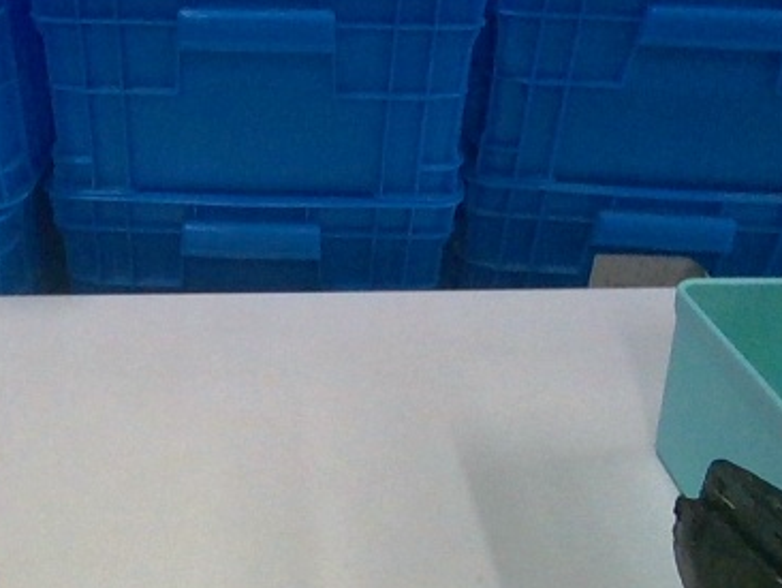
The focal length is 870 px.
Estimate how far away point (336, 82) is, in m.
0.59
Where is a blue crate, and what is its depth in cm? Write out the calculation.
Position in the image: (300, 80)
Opposite edges: (48, 48), (471, 48)
Apparent size = 471 − 48 = 423 px
Physical size ≈ 28.3 cm
Depth = focal length × physical size / apparent size = 870 × 28.3 / 423 = 58.2 cm
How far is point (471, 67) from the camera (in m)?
0.65
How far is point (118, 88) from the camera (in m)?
0.59
